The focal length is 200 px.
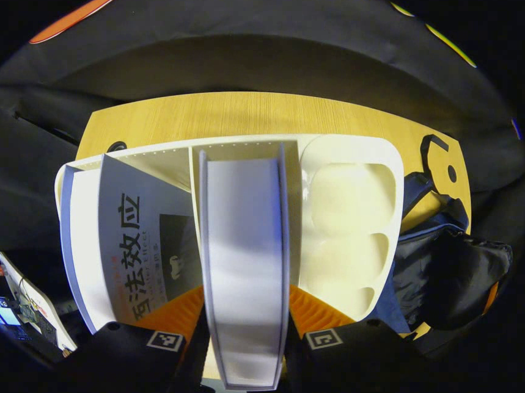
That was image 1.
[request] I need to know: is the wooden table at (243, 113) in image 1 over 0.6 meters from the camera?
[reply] no
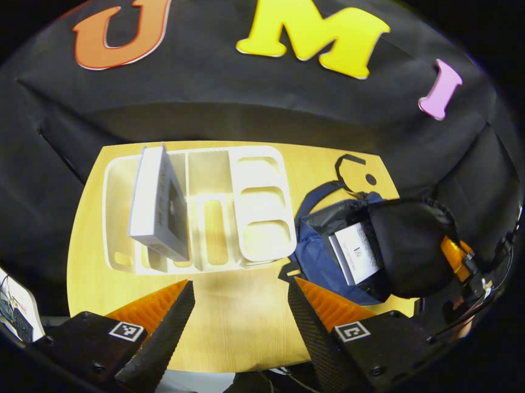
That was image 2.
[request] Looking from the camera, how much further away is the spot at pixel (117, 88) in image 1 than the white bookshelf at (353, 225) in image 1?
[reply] roughly 0.119 meters
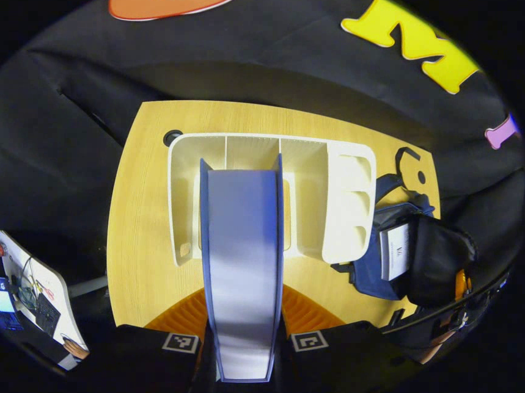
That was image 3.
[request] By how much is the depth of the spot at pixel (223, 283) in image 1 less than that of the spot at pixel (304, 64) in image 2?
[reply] 0.264 meters
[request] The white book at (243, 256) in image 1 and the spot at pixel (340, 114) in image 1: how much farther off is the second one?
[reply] roughly 0.248 meters
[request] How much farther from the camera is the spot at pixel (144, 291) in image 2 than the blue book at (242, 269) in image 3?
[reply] 0.231 meters
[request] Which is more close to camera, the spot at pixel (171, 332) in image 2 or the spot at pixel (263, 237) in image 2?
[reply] the spot at pixel (171, 332) in image 2
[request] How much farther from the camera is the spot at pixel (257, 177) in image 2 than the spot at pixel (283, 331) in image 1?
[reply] 0.261 meters
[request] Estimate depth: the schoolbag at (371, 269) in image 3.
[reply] roughly 0.440 meters
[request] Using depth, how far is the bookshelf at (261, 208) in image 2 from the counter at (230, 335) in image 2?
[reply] roughly 0.333 meters
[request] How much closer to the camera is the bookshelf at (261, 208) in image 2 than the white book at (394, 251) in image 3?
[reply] 0.098 meters
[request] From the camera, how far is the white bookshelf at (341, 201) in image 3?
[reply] roughly 0.300 meters
